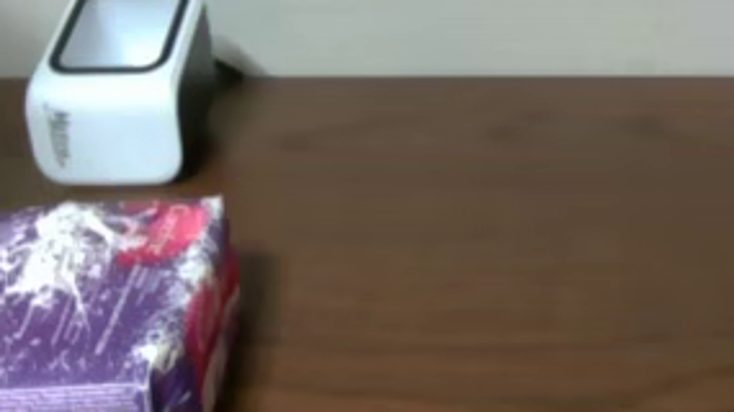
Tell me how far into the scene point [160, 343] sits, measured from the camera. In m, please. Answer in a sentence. The camera sees point [160, 343] at a depth of 0.287 meters.
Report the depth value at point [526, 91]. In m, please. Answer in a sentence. The photo places point [526, 91] at a depth of 0.575 meters.
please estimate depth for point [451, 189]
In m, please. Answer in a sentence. The distance between the lens and point [451, 189] is 0.470 meters.
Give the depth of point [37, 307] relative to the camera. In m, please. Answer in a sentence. The range from the camera to point [37, 307] is 0.303 meters.
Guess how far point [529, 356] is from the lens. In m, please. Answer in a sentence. Point [529, 356] lies at roughly 0.347 meters from the camera.
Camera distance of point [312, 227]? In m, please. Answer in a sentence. Point [312, 227] is at a depth of 0.447 meters.
